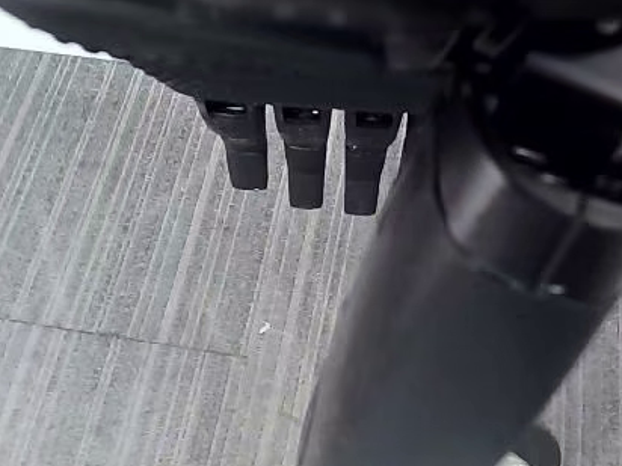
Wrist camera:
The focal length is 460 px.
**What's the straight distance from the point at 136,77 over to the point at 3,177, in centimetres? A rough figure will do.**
24 centimetres

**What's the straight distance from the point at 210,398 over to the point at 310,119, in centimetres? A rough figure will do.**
56 centimetres

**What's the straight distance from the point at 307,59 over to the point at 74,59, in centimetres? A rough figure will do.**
86 centimetres

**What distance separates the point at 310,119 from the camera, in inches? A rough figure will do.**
4 inches

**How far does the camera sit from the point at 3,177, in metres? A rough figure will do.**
0.73 metres

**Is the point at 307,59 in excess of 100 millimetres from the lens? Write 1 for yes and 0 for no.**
0

